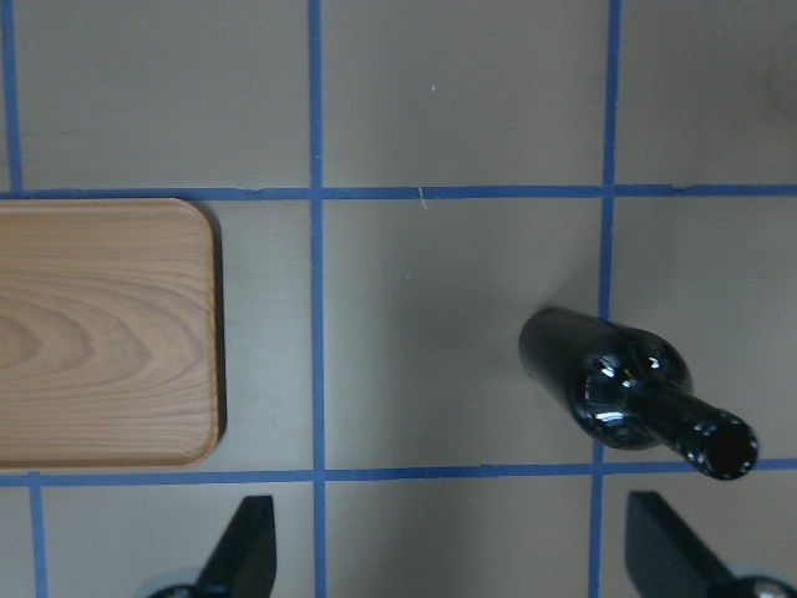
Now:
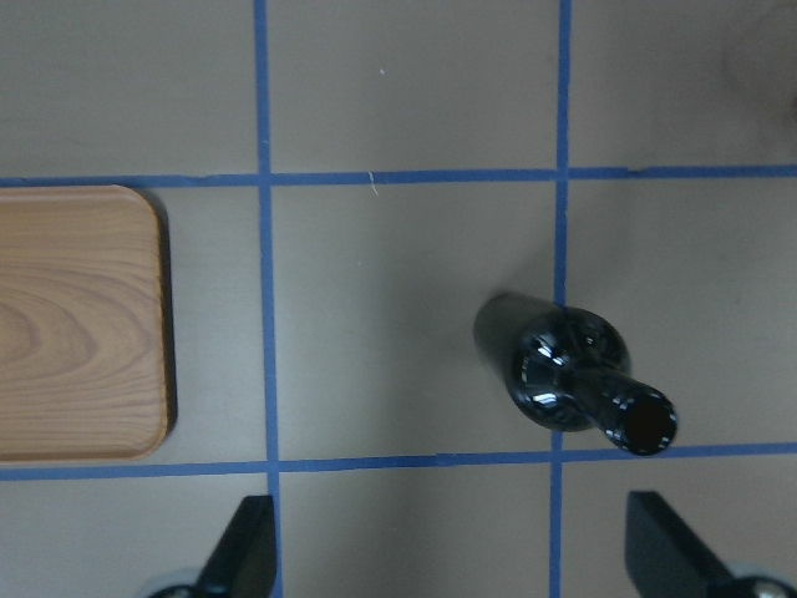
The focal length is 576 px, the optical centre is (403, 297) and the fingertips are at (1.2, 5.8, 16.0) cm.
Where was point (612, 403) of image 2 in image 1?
[693, 430]
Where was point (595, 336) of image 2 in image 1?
[657, 357]
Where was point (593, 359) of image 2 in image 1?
[658, 380]
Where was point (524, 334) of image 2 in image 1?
[586, 354]
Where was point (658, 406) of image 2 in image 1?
[740, 434]
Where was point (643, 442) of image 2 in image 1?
[725, 467]
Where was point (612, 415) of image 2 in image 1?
[694, 441]
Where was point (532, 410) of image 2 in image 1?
[592, 427]
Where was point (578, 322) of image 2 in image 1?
[638, 342]
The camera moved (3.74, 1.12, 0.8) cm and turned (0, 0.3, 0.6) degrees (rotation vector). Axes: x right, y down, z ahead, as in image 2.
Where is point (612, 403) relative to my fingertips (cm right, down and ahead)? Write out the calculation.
Same point in image 1: (693, 430)
Lens distortion: small
Without the rotation = (693, 430) rotated by (0, -0.3, -0.6) degrees = (691, 427)
Shift in x = 691 - 612 = 79 px
Pixels from centre = 691 - 403 = 288 px
Depth = (focal length · move right - pixels from centre · move ahead) / shift = (576 · 3.74 - 288 · 0.8) / 79 = (2154.24 - 230.4) / 79 = 1923.84 / 79 = 24.4 cm
Right of the camera = (x - centre x) · depth / focal length = (612 - 403) · 24.4 / 576 = 8.9 cm
Down from the camera = (y - centre y) · depth / focal length = (403 - 297) · 24.4 / 576 = 4.5 cm
Offset = (right, down, depth) - fingertips = (8.9, 4.5, 24.4) - (1.2, 5.8, 16.0) = (7.7, -1.3, 8.4) cm
Between the fingers? no
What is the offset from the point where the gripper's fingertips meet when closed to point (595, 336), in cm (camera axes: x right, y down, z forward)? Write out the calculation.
Same point in image 1: (657, 357)
Lens distortion: small
Without the rotation = (657, 357) rotated by (0, -0.3, -0.6) degrees = (654, 354)
Shift in x = 654 - 595 = 59 px
Pixels from centre = 654 - 403 = 251 px
Depth = (focal length · move right - pixels from centre · move ahead) / shift = (576 · 3.74 - 251 · 0.8) / 59 = (2154.24 - 200.8) / 59 = 1953.44 / 59 = 33.1 cm
Right of the camera = (x - centre x) · depth / focal length = (595 - 403) · 33.1 / 576 = 11.0 cm
Down from the camera = (y - centre y) · depth / focal length = (336 - 297) · 33.1 / 576 = 2.2 cm
Offset = (right, down, depth) - fingertips = (11.0, 2.2, 33.1) - (1.2, 5.8, 16.0) = (9.8, -3.6, 17.1) cm
Between the fingers? no
